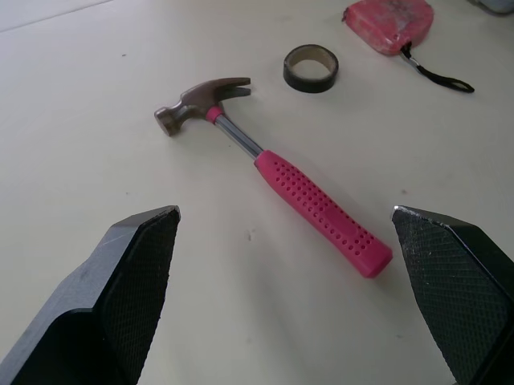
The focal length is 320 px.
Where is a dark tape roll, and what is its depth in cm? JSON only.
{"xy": [315, 52], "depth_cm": 25.4}
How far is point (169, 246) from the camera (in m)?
0.092
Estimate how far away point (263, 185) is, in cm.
20.7
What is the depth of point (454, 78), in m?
0.244
